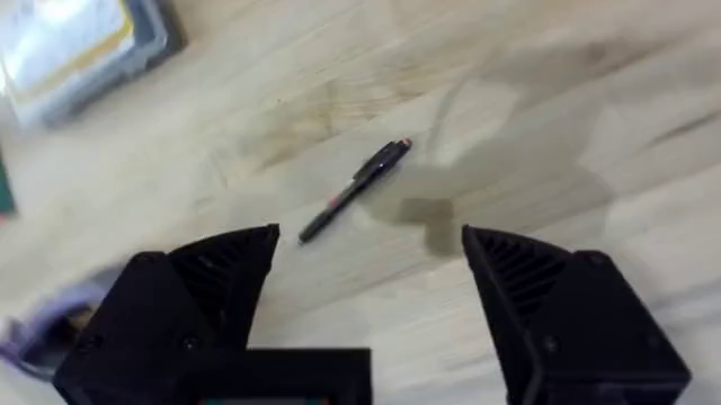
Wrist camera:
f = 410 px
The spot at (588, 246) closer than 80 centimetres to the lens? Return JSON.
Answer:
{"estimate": true}
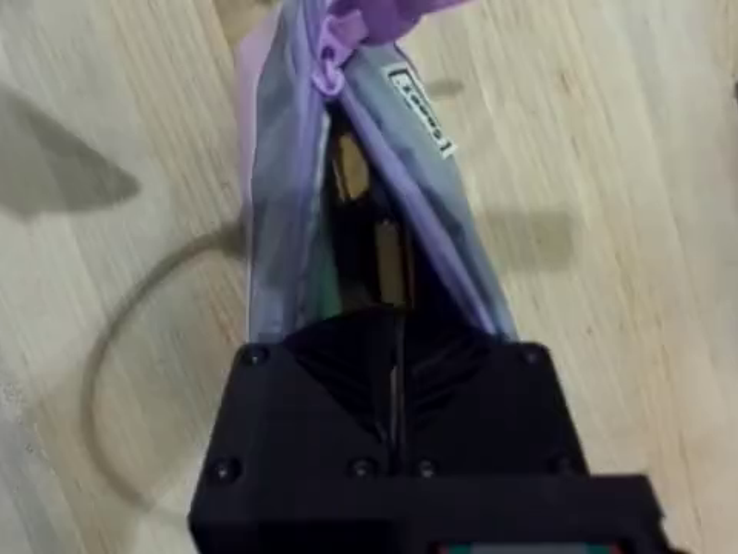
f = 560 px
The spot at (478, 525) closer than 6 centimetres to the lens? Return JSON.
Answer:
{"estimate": false}
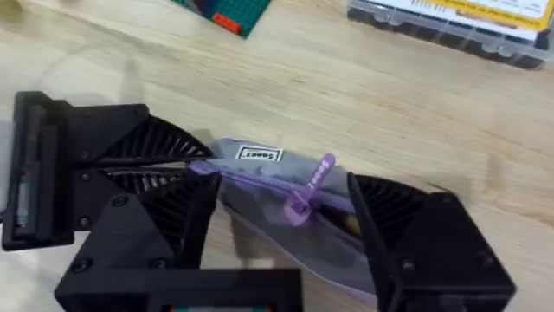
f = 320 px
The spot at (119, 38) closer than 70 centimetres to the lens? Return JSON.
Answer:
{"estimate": true}
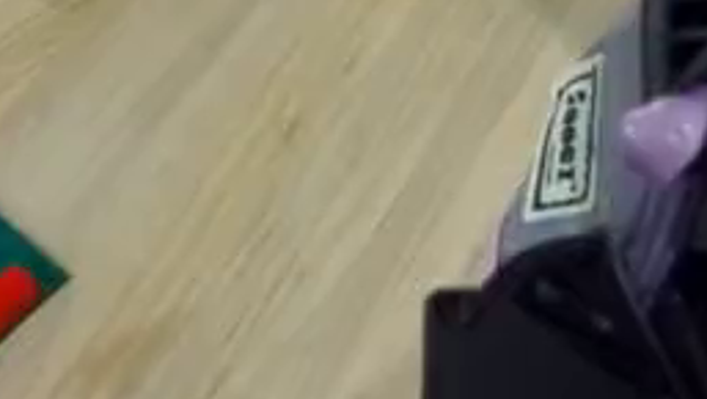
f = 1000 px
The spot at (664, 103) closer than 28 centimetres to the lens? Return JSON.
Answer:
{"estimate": true}
